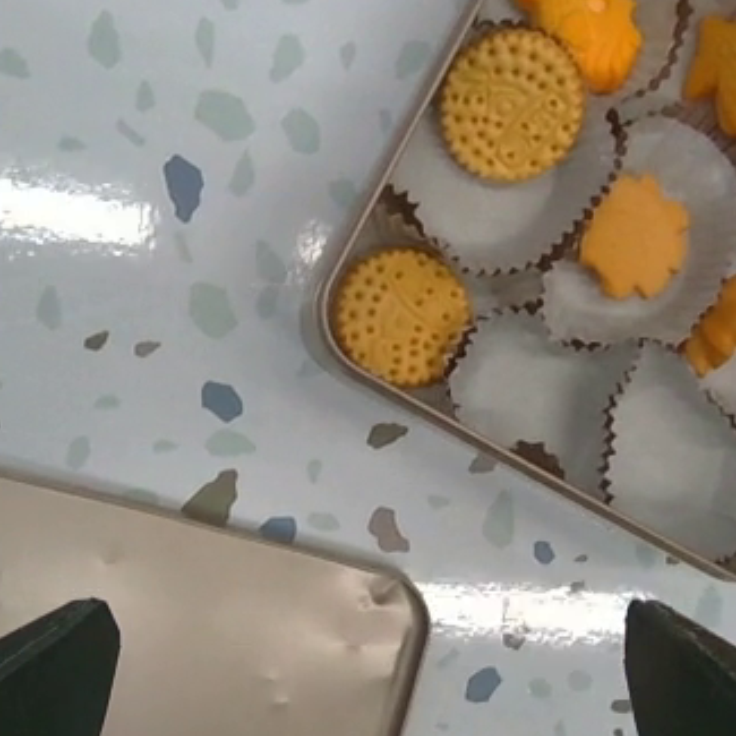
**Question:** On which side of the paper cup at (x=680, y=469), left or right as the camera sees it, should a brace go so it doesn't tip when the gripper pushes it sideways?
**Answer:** right

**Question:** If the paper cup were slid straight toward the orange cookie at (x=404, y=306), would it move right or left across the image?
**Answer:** left

